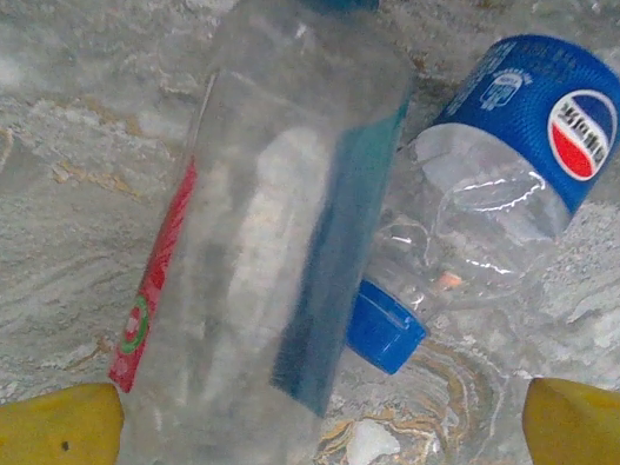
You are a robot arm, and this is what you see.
Prompt: if the hand moves 2 centimeters straight ahead, does it still fall short of the blue cap
Return a boolean.
Response: true

Prompt: the blue label less than 20 centimeters from the end effector fingertips
Return a boolean.
Response: true

Prompt: Is the blue cap rightward of where the gripper currently is? Return a boolean.
Response: true

